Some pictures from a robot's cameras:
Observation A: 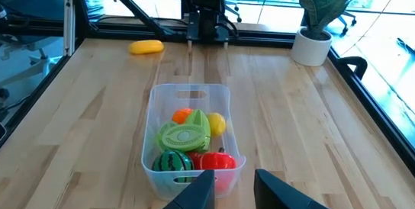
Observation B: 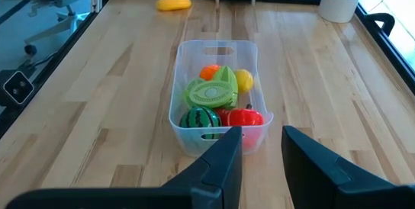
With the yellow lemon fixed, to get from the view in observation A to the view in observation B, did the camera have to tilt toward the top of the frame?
no
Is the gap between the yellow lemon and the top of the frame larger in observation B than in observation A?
no
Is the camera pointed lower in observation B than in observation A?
yes
